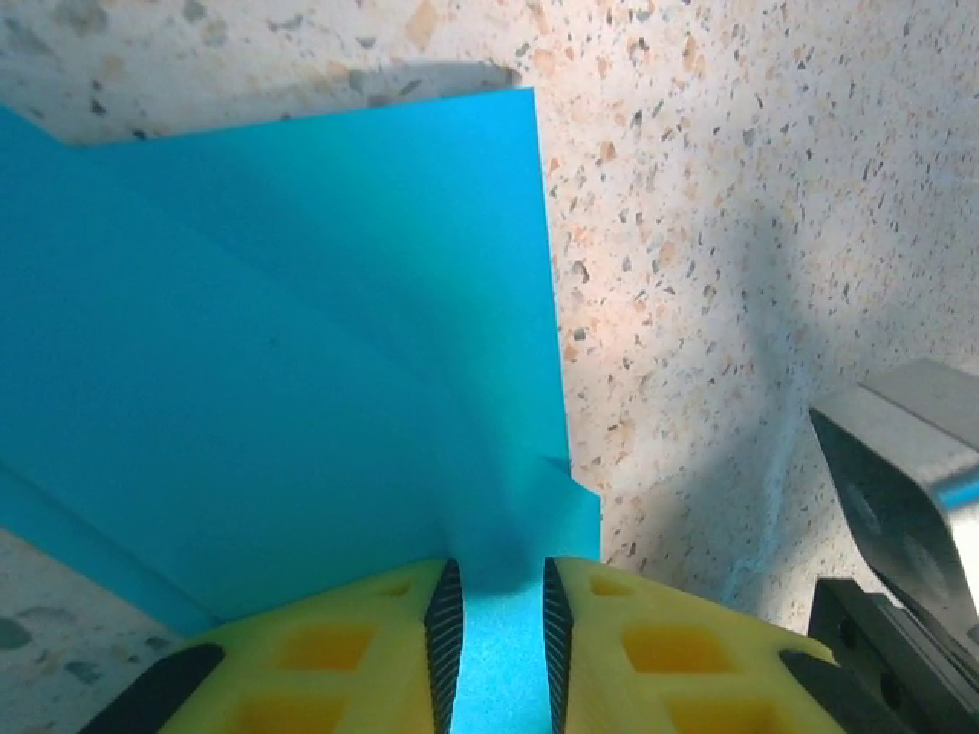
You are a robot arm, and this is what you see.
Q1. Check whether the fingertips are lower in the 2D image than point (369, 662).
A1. No.

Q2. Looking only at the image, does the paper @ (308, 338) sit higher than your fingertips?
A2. Yes.

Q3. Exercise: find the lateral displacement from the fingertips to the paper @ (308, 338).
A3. It comes to 2.2 cm left.

